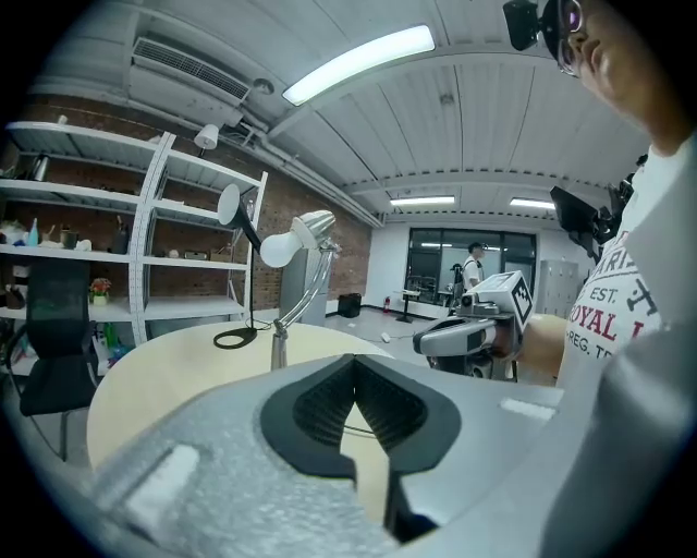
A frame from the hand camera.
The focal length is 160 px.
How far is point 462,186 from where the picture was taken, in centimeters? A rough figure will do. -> 228 cm.
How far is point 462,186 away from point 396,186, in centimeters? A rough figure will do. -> 117 cm.
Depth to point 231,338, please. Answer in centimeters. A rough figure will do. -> 55 cm.
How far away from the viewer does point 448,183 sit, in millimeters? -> 2012 mm.
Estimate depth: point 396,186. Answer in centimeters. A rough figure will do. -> 244 cm.
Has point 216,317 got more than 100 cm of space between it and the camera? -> Yes.
